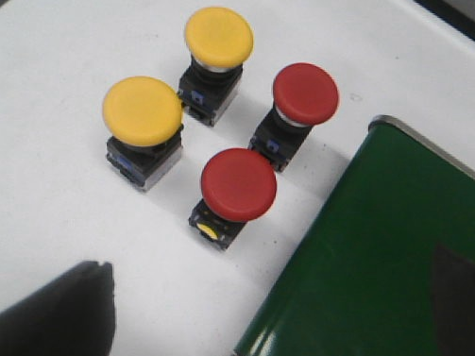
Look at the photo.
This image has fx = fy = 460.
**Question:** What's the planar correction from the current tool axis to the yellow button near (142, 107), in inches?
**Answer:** Move the gripper 2 inches left and 1 inch up.

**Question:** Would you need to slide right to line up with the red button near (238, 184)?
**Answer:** no

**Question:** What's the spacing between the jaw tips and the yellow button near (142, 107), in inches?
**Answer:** 6 inches in a straight line.

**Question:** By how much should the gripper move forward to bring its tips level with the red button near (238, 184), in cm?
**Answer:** Around 12 centimeters to go.

